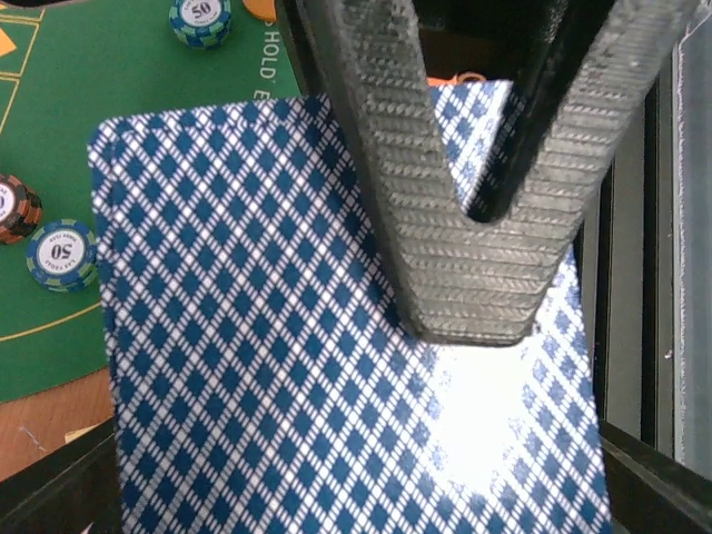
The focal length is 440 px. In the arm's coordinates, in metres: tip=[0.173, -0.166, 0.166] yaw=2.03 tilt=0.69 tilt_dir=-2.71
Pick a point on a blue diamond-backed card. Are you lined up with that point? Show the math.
Blue diamond-backed card: at (283, 408)
Going straight down, the gripper lands at: (355, 425)
Offset right in the picture ~ -0.010 m
Offset up in the picture ~ 0.007 m
Picture right, in the arm's axes = (cos(yaw), sin(yaw)) = (cos(2.03), sin(2.03)) = (-0.443, 0.896)
Picture up, in the arm's axes = (-sin(yaw), cos(yaw)) = (-0.896, -0.443)
Move = offset right * picture right + offset up * picture up = -0.010 * (-0.443, 0.896) + 0.007 * (-0.896, -0.443) = (-0.002, -0.012) m
Target = tip + move = (0.173, -0.166) + (-0.002, -0.012) = (0.171, -0.178) m
Length of the move = sqrt((-0.002)**2 + (-0.012)**2) = 0.012 m
Lined up (within 0.02 m)? 0.012 < 0.02, so yes
